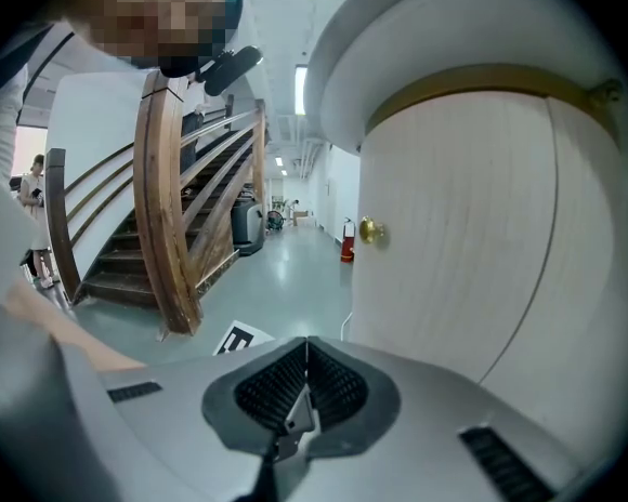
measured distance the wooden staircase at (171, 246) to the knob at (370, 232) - 77.2 cm.
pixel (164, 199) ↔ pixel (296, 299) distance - 91.5 cm.
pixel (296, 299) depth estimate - 106.9 cm.
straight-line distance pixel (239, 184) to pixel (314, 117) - 184.1 cm.
